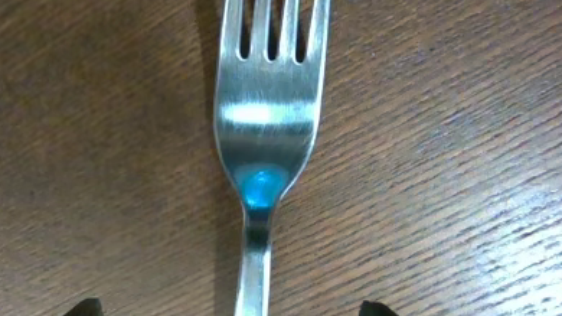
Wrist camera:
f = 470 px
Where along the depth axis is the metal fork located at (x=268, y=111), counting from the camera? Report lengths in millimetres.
115 mm.
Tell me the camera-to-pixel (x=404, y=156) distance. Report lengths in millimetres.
124 mm.
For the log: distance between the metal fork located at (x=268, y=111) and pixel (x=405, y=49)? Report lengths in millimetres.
36 mm.
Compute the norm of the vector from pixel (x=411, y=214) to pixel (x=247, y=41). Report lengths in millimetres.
62 mm.
